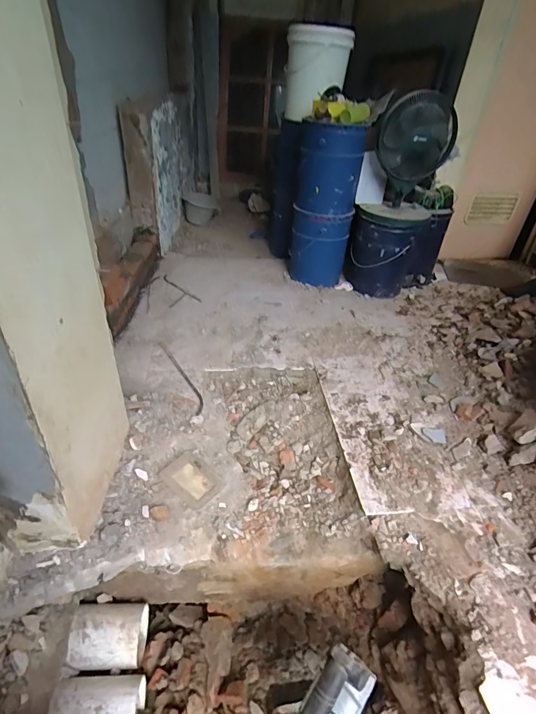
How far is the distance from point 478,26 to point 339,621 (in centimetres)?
243.0

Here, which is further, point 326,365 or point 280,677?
point 326,365

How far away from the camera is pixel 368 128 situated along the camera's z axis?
5.721 ft

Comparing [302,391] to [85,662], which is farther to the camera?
[302,391]

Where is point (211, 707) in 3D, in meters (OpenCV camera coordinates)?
(-0.143, 0.888, 1.015)

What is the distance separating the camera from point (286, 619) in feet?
3.688

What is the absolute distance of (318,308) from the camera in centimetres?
186.7

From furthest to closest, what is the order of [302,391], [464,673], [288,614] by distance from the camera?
[302,391], [288,614], [464,673]

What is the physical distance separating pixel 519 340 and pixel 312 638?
4.154 feet

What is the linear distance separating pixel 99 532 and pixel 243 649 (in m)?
0.552

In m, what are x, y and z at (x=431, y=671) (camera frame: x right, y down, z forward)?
(0.342, 0.659, 0.841)

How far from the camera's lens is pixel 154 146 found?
6.555 feet

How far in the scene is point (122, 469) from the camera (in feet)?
3.475

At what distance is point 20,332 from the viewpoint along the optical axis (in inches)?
23.99

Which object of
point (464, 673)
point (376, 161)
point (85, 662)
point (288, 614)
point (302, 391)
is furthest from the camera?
point (376, 161)

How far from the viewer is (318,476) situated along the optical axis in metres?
1.178

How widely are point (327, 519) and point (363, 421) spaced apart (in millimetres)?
346

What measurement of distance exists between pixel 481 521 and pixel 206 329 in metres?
1.178

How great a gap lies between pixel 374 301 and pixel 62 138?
1.553 metres

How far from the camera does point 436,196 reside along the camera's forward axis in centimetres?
205.0

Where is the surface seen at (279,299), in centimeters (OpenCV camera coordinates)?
(5.7, -27.8, 195.0)

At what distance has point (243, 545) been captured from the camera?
101.1 centimetres

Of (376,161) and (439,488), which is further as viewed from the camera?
(376,161)
